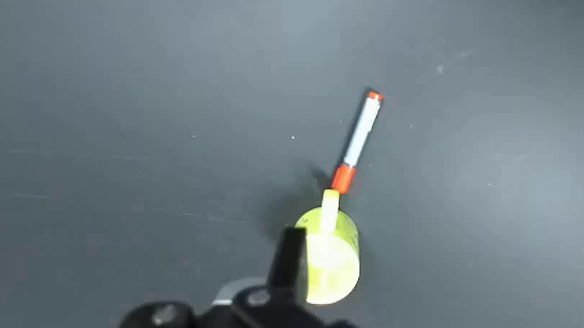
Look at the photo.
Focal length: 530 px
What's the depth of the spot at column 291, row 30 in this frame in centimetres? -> 62.0
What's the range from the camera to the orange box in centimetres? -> can't see any orange box
